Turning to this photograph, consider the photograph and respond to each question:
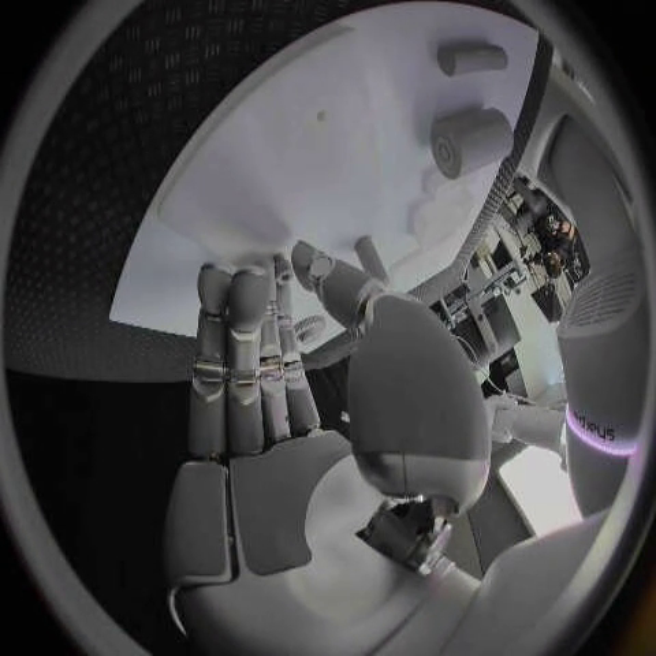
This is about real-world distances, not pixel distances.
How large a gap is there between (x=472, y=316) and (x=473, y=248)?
92.6 centimetres

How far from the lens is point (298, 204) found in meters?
0.102

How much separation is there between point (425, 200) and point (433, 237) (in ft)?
0.224

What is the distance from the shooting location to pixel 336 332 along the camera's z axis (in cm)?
39.9

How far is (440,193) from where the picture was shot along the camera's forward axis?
0.451 ft

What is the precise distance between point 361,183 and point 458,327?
1292 mm

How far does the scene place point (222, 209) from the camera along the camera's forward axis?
80 mm

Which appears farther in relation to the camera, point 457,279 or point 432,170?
point 457,279

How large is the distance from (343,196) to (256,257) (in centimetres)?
6.8

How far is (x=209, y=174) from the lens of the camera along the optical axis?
0.207ft

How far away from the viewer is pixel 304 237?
12.6cm

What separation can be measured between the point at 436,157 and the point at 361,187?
60 millimetres

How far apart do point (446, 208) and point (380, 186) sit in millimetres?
104

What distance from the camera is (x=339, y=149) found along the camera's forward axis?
0.273 ft

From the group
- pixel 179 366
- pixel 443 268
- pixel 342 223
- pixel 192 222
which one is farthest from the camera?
pixel 443 268

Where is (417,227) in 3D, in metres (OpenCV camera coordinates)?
(0.101, -0.087, 0.177)

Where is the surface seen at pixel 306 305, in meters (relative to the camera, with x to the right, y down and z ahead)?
(-0.023, -0.021, 0.232)

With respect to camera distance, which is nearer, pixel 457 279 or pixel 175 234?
pixel 175 234

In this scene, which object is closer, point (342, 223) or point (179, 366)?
point (342, 223)

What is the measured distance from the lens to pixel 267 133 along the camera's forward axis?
62 millimetres

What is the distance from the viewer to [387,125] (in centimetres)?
7.8

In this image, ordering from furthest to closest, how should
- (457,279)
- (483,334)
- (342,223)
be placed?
(483,334) → (457,279) → (342,223)

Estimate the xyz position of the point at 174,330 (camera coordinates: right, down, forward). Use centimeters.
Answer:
(-15.5, 0.3, 15.2)
